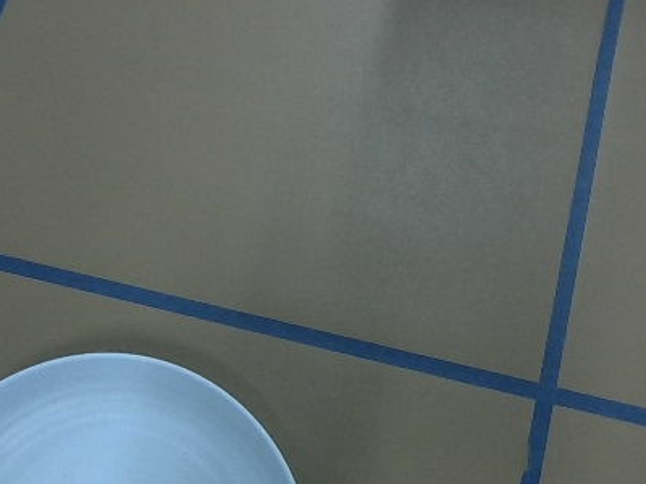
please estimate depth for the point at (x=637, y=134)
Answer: The point at (x=637, y=134) appears at a camera distance of 47.7 cm.
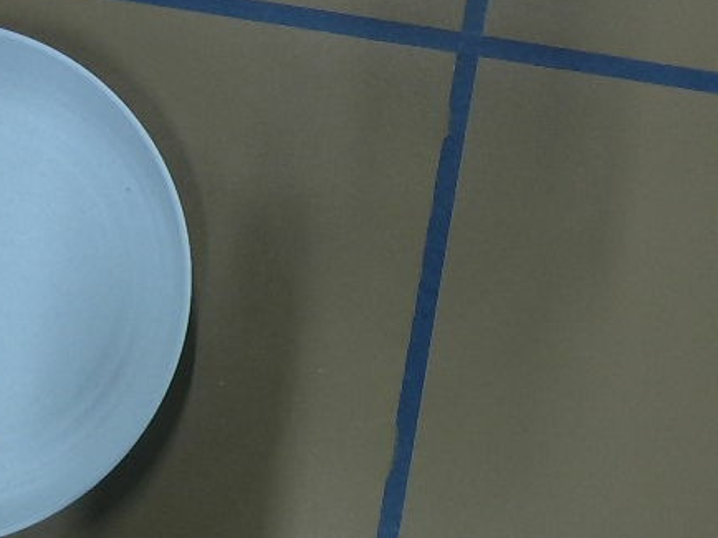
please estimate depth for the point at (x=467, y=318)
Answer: The point at (x=467, y=318) appears at a camera distance of 35.7 cm.
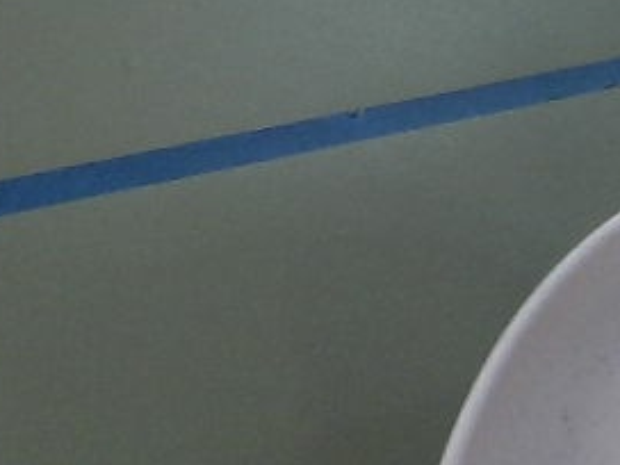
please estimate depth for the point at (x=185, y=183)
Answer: The point at (x=185, y=183) appears at a camera distance of 30.6 cm.
